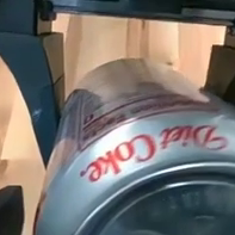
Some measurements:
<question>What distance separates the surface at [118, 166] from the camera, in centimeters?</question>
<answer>roughly 7.7 centimeters</answer>
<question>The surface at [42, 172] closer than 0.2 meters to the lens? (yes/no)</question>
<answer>no</answer>
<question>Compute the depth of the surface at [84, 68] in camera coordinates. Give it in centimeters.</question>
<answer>roughly 42.9 centimeters</answer>
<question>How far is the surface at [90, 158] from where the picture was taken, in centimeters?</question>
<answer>roughly 8.1 centimeters</answer>
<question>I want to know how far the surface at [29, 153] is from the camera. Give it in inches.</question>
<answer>roughly 14.9 inches</answer>
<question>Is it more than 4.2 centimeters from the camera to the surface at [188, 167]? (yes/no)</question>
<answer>yes</answer>
